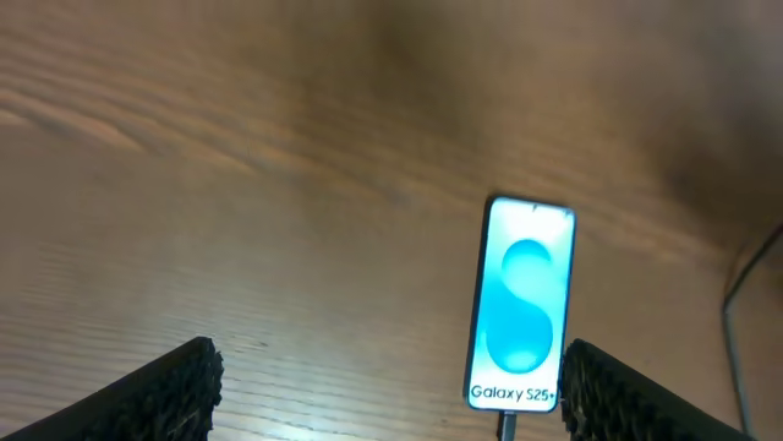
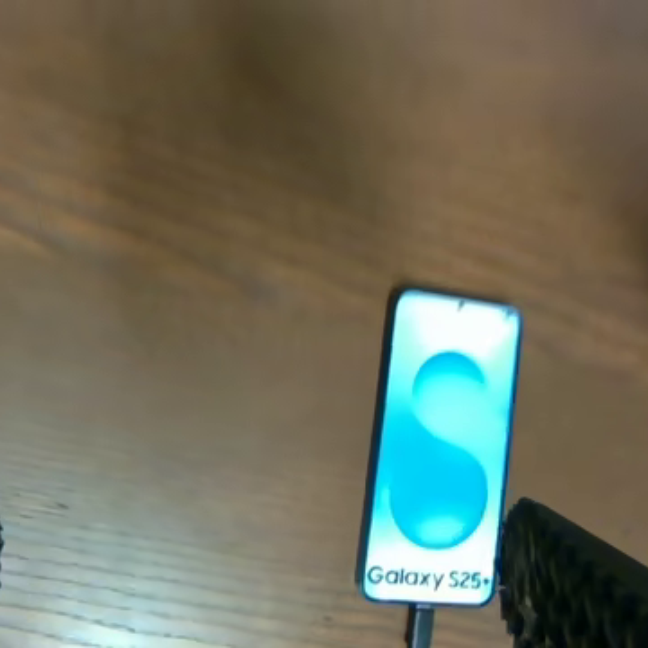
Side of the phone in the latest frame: right.
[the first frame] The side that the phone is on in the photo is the right.
